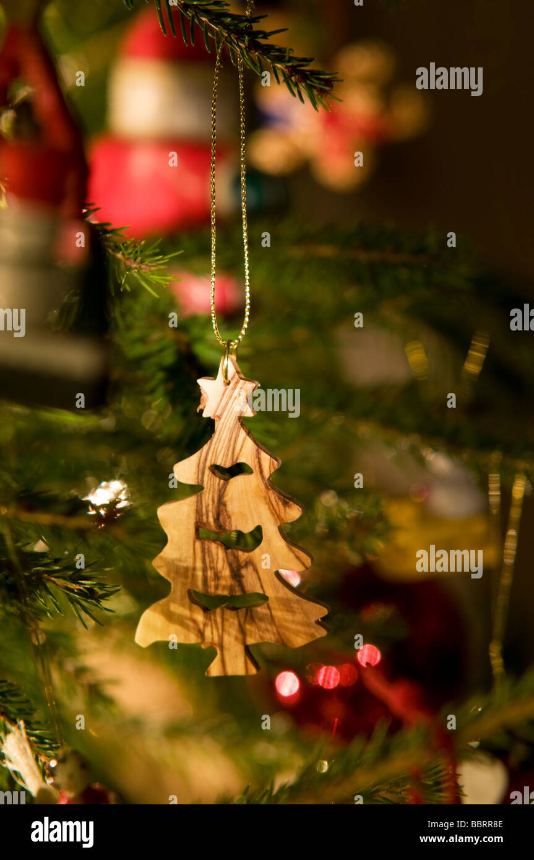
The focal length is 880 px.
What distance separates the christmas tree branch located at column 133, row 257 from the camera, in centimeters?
About 19.2 centimeters from the camera.
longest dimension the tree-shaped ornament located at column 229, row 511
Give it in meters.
I'd put the tree-shaped ornament located at column 229, row 511 at 0.156 meters.
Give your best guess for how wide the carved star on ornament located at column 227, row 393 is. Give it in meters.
Close to 0.014 meters.
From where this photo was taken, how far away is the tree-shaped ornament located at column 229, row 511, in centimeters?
I'd say 20.6 centimeters.
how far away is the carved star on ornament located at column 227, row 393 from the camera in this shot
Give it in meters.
Around 0.205 meters.
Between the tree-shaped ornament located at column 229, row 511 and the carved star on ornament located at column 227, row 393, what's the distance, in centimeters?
Just about 2.8 centimeters.
